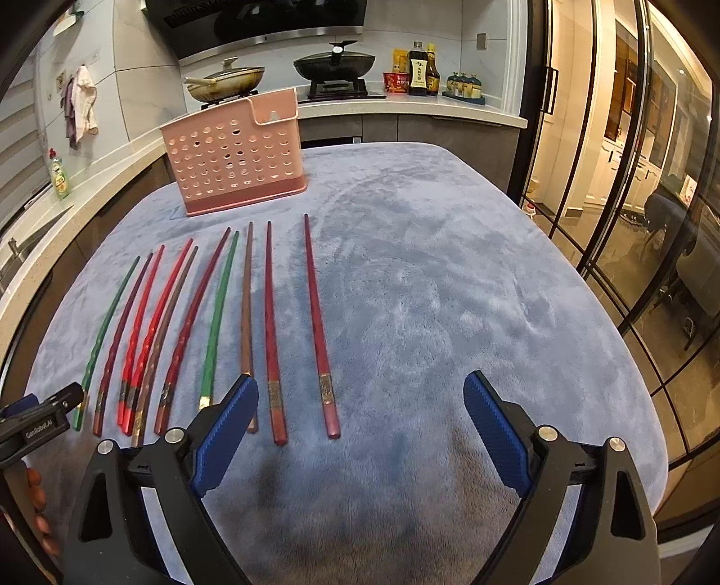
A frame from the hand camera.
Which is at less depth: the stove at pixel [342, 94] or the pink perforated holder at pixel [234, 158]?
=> pink perforated holder
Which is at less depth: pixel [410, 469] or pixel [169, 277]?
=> pixel [410, 469]
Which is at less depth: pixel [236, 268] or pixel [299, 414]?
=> pixel [299, 414]
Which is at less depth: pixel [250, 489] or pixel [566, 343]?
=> pixel [250, 489]
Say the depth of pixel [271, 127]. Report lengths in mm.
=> 278
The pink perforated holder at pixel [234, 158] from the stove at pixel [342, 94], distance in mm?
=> 803
